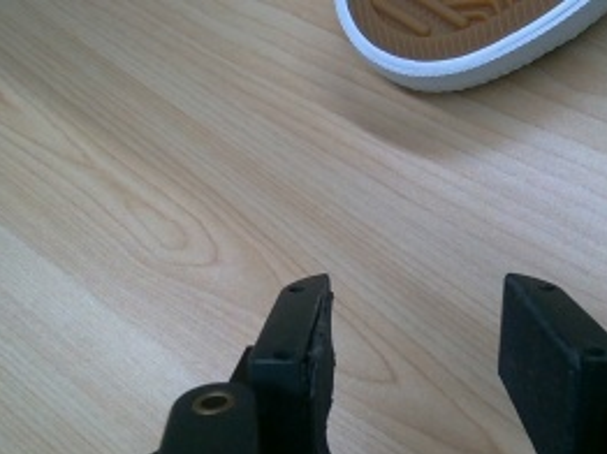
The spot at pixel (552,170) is 0.0 in above the tabletop.
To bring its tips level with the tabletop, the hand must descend 2.3 in.
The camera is 6.7 in above the tabletop.
